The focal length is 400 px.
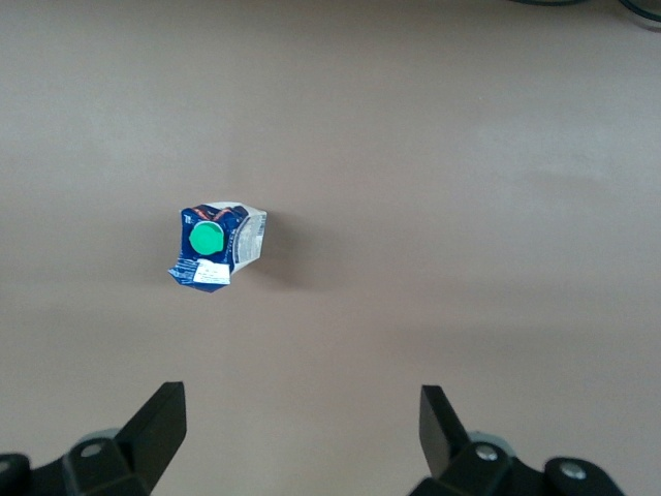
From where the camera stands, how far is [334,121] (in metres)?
0.572

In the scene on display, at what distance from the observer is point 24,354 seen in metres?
0.615

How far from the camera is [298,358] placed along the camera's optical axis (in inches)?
24.60

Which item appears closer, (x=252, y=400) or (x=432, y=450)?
(x=432, y=450)

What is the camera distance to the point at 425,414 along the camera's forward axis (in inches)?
5.57

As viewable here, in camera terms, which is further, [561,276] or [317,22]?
[561,276]

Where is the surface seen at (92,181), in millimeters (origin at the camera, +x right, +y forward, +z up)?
(-351, 578, 99)

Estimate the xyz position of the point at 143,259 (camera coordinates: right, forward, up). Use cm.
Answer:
(-28.5, 59.7, -1.6)

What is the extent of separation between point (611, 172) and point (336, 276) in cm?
44.0

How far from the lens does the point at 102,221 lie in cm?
58.7

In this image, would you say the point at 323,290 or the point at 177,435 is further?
the point at 323,290

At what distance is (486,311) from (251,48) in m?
0.521

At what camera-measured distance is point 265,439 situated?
64.4 centimetres

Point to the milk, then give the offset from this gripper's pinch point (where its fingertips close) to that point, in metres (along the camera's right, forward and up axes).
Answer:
(215, 249), offset (-0.106, 0.234, 0.060)

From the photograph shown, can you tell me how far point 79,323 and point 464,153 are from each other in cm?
63.7

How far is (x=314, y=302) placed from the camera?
24.09 inches

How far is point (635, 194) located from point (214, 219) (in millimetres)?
610

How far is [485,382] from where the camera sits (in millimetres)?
636
